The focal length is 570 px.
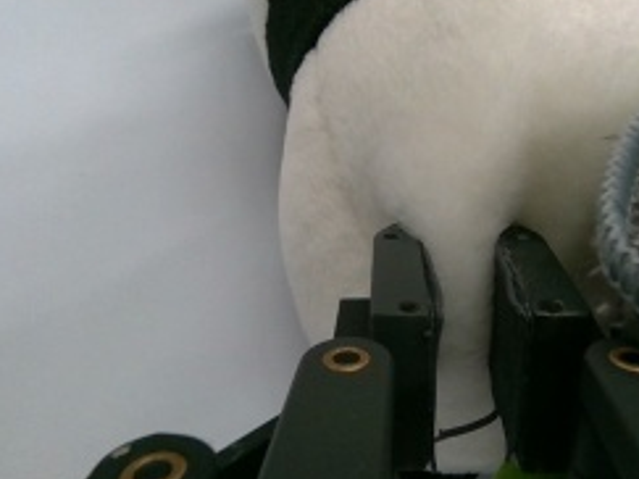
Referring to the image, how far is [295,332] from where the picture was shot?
0.18m

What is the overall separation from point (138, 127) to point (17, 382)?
0.09 metres

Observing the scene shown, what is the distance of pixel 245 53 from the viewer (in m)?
0.25

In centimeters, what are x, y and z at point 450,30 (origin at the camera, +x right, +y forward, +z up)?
(2.4, 10.1, 3.8)

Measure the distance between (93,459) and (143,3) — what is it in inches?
7.01

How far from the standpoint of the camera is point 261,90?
239mm

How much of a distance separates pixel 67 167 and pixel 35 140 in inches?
0.51

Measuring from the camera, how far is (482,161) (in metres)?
0.09

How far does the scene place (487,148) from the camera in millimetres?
93

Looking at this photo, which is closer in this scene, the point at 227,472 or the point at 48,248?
the point at 227,472

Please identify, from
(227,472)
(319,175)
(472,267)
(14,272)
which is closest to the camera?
(227,472)

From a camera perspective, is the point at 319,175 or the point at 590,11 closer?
the point at 590,11

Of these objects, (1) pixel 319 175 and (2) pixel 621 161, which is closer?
(2) pixel 621 161

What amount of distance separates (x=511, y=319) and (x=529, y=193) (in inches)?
1.04

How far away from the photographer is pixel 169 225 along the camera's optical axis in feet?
0.63

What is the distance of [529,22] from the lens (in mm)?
112

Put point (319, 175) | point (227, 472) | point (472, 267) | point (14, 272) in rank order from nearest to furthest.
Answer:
point (227, 472) → point (472, 267) → point (319, 175) → point (14, 272)

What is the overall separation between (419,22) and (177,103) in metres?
0.14

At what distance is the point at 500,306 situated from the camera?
0.299ft

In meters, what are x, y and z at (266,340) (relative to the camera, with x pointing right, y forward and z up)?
(-0.015, 0.180, -0.031)

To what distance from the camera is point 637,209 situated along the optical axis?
0.08 m

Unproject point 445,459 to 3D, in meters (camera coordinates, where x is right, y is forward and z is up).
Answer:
(0.029, 0.128, -0.050)

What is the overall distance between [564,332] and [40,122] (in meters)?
0.18
